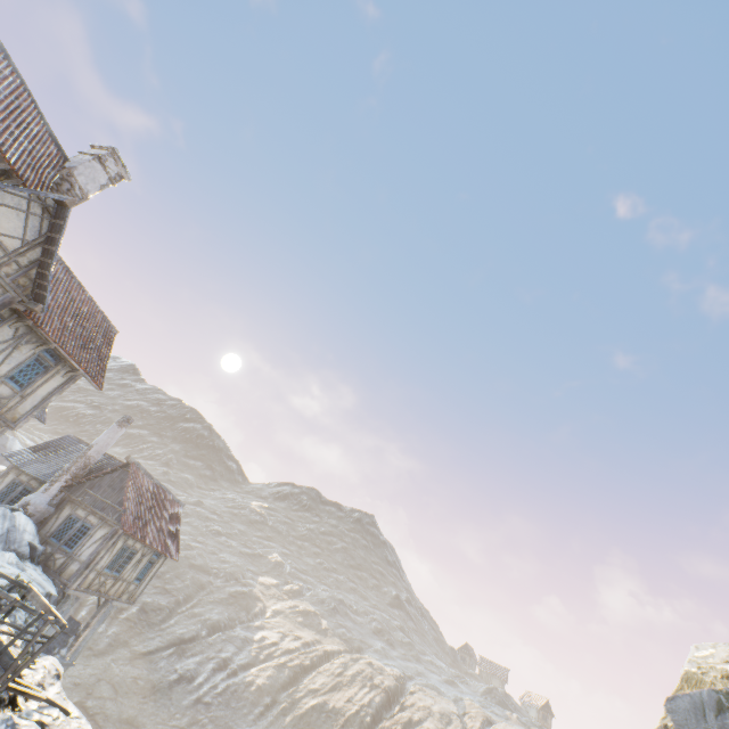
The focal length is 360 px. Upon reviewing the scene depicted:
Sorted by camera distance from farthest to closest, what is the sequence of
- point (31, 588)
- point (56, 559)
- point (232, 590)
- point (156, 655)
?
1. point (232, 590)
2. point (156, 655)
3. point (56, 559)
4. point (31, 588)

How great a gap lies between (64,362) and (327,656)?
169 ft

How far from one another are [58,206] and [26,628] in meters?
12.6

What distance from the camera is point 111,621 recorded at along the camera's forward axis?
36.9 metres

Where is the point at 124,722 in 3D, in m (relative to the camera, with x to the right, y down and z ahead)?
(-18.72, 27.96, 28.45)

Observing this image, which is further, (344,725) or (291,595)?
(291,595)

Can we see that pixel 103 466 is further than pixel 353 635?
No

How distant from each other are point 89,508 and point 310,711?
33.1m

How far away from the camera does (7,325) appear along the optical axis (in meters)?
12.9

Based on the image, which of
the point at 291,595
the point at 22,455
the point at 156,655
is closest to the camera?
the point at 22,455

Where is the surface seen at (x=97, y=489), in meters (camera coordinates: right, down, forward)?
(-14.74, 6.88, 20.11)

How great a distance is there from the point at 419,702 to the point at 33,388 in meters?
52.5

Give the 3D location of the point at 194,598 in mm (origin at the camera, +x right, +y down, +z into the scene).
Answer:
(-22410, 30805, 47969)

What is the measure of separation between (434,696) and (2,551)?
53384mm

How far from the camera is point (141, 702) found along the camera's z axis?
1209 inches

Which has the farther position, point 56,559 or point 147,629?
point 147,629

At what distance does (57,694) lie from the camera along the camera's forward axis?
22.6 feet

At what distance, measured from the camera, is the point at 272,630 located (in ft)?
160

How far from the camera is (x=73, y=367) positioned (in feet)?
50.3

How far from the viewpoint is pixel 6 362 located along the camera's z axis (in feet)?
43.3

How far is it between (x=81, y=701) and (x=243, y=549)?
151 ft

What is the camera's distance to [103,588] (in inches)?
758

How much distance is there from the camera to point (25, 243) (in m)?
11.8
